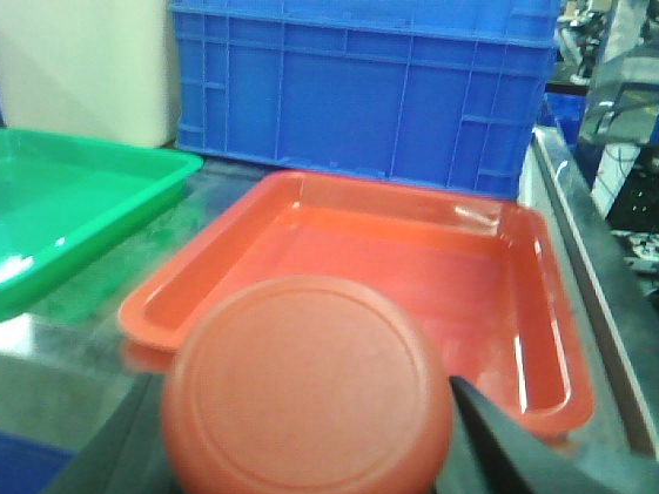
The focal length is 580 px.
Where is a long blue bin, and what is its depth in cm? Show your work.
Location: (351, 87)
Endpoints: (182, 99), (540, 99)
Size in pixels = 540 - 182 = 358 px
Real size ~ 39.8 cm
Distance from the camera = focal length * real size / size in pixels = 580 * 39.8 / 358 = 64.5 cm
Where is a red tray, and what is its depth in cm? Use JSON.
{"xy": [465, 261], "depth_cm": 50.0}
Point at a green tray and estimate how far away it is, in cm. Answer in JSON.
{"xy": [27, 205], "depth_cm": 54.6}
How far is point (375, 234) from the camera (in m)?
0.542
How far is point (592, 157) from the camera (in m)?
0.848
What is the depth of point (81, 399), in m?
0.312
